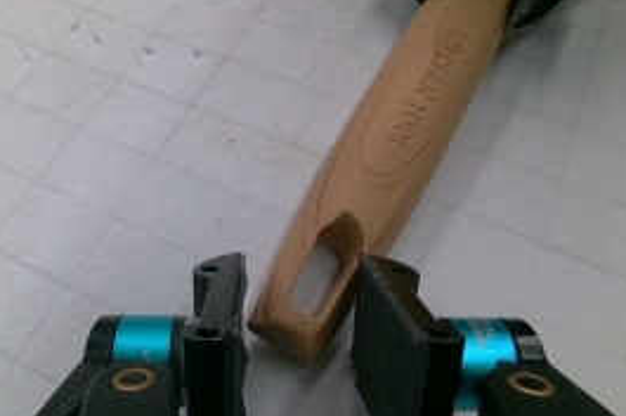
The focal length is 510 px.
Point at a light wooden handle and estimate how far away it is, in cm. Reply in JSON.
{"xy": [381, 164], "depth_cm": 10.2}
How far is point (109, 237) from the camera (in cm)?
12.4
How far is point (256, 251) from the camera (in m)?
0.122
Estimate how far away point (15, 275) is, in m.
0.120
